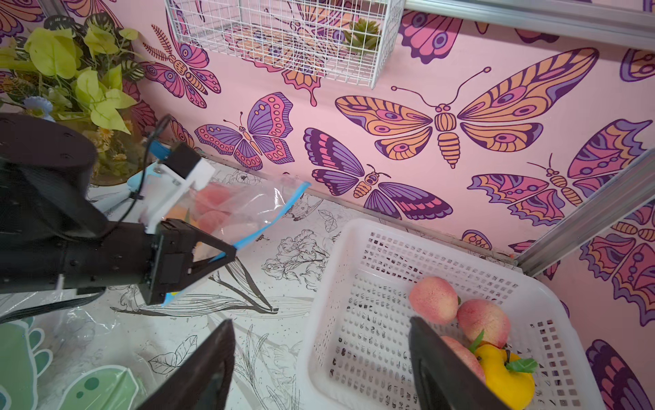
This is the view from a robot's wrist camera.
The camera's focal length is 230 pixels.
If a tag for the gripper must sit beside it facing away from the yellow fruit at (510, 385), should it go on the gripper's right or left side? left
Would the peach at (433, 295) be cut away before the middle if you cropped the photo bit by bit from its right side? yes
